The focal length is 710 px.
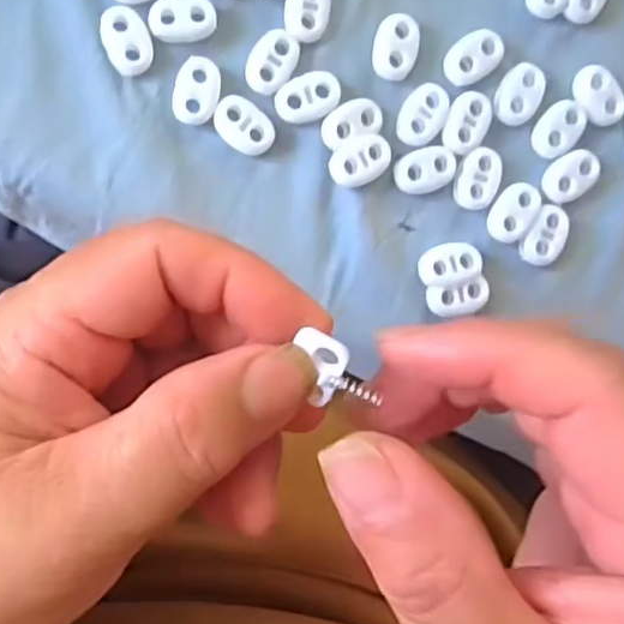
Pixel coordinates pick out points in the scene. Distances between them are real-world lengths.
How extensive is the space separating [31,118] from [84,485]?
0.459ft

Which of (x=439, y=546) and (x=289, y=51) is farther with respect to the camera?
(x=289, y=51)

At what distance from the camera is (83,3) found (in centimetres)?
22.0

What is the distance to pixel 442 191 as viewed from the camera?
265 millimetres

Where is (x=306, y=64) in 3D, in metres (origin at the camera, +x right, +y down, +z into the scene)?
(-0.003, -0.086, 0.246)

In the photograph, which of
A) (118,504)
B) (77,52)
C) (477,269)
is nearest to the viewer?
(118,504)

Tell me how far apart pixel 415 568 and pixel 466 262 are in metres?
0.145

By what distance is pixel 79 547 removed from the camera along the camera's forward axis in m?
0.130

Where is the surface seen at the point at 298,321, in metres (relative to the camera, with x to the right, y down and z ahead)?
(-0.004, 0.002, 0.148)

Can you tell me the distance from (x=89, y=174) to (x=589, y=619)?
0.594 ft

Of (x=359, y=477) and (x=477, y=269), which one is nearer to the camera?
(x=359, y=477)

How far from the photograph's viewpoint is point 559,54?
0.273m

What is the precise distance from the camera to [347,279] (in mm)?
254

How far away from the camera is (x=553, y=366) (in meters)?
0.139

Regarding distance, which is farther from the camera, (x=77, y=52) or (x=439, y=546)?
(x=77, y=52)

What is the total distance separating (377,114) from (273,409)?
0.138m

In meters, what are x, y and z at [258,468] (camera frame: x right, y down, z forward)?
(-0.013, 0.035, 0.159)

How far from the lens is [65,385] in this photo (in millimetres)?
137

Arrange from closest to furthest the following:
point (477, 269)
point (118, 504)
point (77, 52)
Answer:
1. point (118, 504)
2. point (77, 52)
3. point (477, 269)

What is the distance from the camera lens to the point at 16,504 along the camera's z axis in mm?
128

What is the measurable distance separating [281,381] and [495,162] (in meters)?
0.150

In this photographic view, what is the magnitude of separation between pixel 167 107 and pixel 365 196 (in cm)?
7.5

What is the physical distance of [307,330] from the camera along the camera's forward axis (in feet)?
0.489
